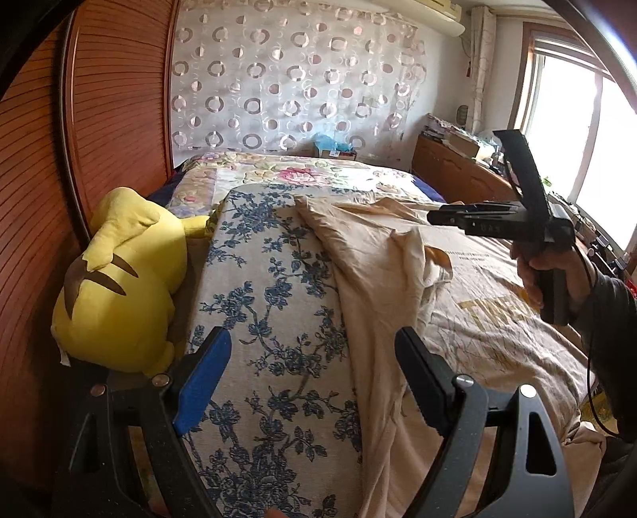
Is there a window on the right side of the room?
Yes, there is a bright window on the right side.
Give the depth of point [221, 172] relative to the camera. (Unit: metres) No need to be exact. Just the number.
1.03
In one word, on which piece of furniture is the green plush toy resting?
Yellow
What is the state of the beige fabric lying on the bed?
Rumpled and loosely spread
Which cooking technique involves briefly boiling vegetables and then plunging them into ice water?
Blanching
